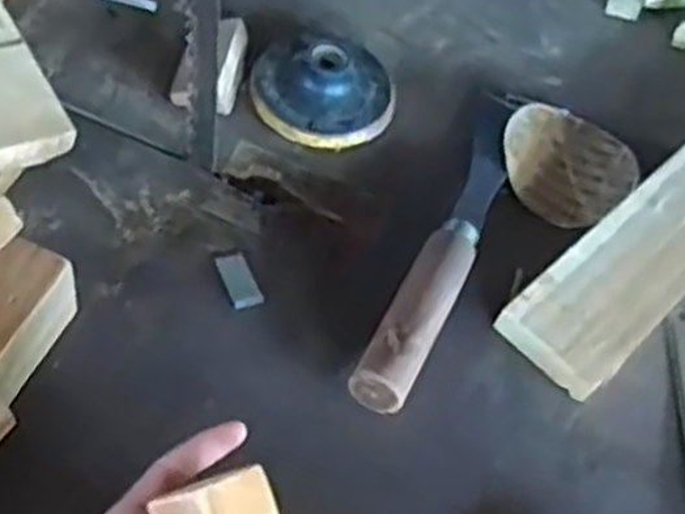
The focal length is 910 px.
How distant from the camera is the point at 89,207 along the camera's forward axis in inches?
20.86

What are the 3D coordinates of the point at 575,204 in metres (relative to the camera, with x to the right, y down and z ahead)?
(0.147, -0.031, 0.596)

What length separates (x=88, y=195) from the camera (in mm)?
533

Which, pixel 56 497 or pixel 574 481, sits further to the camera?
pixel 574 481

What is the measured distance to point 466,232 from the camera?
21.33 inches

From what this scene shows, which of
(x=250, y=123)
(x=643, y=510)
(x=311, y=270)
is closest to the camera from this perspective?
(x=643, y=510)

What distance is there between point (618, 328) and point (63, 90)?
0.360 metres

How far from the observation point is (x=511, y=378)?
0.514 meters

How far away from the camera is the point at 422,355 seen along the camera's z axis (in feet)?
1.567

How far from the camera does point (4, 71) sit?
20.36 inches

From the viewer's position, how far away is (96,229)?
0.522 m

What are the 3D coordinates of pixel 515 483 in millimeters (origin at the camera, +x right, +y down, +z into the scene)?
(91, 120, 475)

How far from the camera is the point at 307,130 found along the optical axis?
0.586 metres

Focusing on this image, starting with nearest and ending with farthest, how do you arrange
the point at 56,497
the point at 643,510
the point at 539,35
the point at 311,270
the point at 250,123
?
1. the point at 56,497
2. the point at 643,510
3. the point at 311,270
4. the point at 250,123
5. the point at 539,35

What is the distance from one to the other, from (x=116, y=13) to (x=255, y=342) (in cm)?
26.6

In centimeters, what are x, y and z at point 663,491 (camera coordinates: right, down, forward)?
(17.1, 12.6, 48.4)

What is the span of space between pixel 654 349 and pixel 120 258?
0.315 metres

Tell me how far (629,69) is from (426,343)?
0.308 m

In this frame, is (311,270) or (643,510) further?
(311,270)

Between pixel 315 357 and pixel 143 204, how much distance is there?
0.460 ft

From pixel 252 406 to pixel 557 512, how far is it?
16.8 centimetres

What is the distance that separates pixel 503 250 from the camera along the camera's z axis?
0.567 m

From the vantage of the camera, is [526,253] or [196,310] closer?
[196,310]
